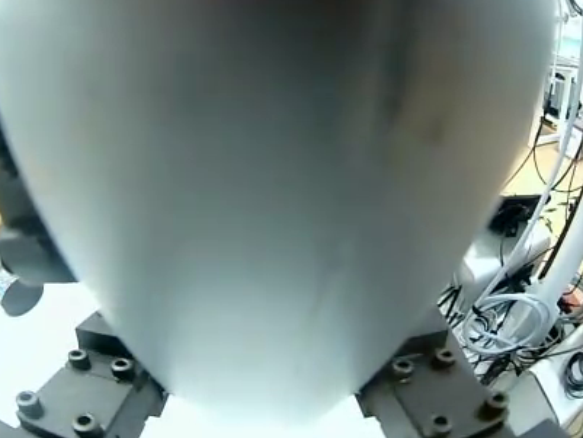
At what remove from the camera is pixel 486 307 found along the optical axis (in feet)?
2.468

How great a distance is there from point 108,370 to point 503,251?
3.585 feet

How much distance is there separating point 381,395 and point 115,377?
66 mm

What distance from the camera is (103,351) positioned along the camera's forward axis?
0.223 feet

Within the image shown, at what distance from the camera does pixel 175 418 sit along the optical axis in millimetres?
204

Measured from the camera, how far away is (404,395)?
0.062m

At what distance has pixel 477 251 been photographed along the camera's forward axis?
2.941ft

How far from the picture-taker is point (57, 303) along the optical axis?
0.994 feet

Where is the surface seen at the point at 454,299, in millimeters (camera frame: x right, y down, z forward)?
(528, 272, 879)

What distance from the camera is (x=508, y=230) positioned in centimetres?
91.7

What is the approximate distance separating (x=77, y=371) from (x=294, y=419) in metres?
0.065

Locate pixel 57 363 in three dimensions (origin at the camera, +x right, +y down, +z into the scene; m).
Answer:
(-0.242, 0.167, 0.233)

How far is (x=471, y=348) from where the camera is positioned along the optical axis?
0.808 m

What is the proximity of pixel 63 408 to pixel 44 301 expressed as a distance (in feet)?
1.262

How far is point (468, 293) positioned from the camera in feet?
2.819

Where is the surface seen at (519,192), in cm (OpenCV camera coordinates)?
(77.3, -5.8, 82.8)
